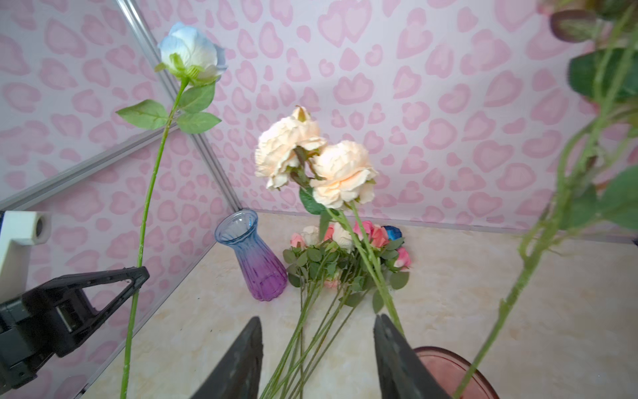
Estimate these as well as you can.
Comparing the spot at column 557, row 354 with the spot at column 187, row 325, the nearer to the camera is the spot at column 557, row 354.
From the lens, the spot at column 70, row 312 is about 8.7 inches away.
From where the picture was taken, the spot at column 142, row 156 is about 27.3 inches away.
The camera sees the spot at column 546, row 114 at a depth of 17.0 inches.
